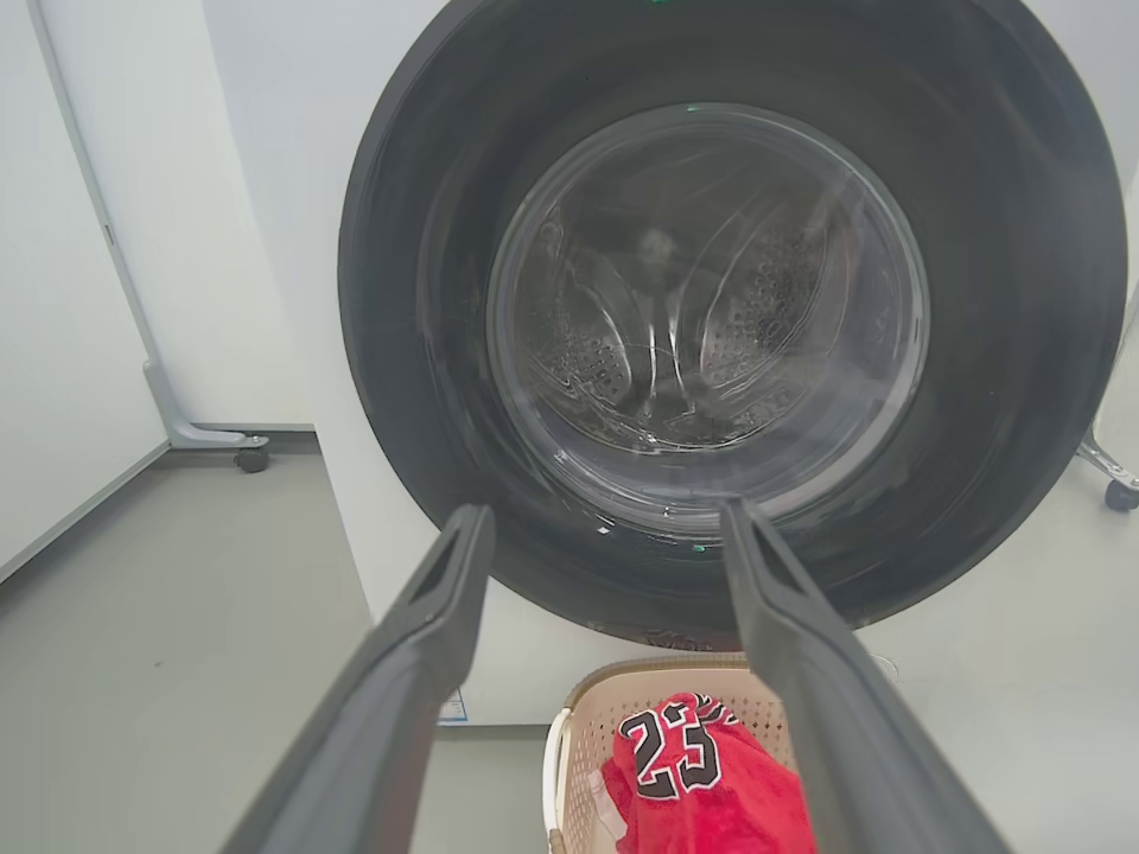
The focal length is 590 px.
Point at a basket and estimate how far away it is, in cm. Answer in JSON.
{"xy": [627, 686], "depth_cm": 52.4}
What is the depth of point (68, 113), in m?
0.738
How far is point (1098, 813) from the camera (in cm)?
52.7
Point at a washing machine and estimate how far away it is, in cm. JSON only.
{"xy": [695, 241], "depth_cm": 41.1}
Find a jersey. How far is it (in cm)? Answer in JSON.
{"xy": [706, 796], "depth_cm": 40.3}
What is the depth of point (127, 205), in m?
0.817
